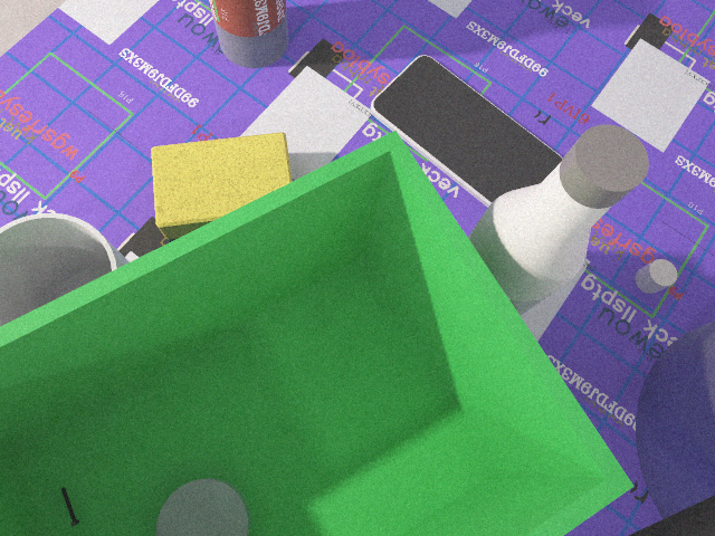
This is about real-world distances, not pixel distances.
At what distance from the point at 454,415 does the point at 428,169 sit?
198 mm

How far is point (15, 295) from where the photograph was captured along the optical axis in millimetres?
392

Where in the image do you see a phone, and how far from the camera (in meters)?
(461, 132), 0.493 meters

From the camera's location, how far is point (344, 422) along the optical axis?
423 millimetres

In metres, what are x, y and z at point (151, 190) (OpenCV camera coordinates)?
(-0.163, -0.061, 0.471)

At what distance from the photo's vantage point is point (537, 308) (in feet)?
1.507

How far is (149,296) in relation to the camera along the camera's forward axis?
0.990 ft

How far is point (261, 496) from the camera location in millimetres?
405

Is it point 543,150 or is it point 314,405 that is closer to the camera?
point 314,405

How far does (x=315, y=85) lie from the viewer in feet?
1.668

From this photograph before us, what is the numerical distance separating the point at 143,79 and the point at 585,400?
437 mm

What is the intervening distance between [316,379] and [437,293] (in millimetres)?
131

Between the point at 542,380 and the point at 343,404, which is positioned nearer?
the point at 542,380

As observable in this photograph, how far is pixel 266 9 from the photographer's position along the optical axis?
0.450 metres

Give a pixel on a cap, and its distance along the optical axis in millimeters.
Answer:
[656, 276], 449 millimeters

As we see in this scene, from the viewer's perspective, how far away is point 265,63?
506 millimetres

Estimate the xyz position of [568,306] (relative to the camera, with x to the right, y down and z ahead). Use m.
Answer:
(0.163, 0.030, 0.461)

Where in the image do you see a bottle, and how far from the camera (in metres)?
(558,216), 0.267 metres

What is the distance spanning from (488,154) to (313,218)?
0.713ft

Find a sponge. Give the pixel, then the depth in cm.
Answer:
[215, 179], 43.9 cm

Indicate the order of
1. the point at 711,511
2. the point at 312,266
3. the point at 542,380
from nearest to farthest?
the point at 542,380 → the point at 711,511 → the point at 312,266
